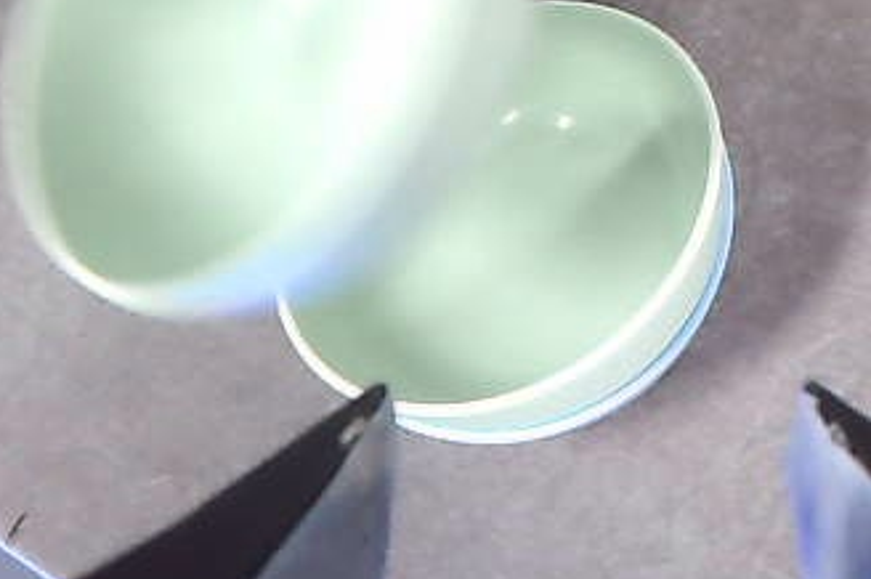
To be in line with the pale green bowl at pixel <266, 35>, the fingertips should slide 8.2 cm to the left.
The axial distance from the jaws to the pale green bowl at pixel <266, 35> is 17.7 cm.
